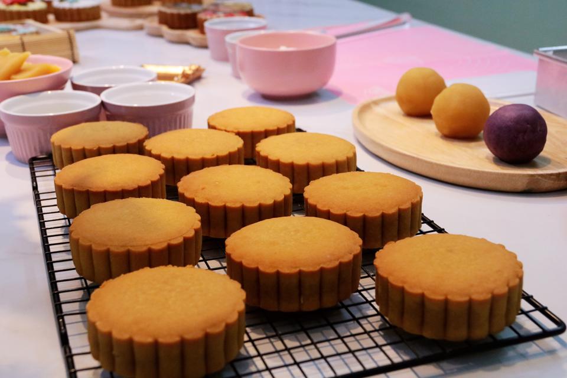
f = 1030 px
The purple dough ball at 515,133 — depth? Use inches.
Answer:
34.7 inches, roughly.
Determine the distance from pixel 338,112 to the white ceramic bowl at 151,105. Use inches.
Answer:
Somewhere around 8.9 inches.
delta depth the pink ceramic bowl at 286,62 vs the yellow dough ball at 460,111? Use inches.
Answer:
5.9 inches behind.
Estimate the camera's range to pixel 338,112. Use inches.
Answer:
About 43.4 inches from the camera.
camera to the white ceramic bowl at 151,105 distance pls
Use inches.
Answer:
About 38.1 inches.
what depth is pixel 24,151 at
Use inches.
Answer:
It's about 37.8 inches away.
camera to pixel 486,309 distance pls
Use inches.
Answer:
27.0 inches from the camera.
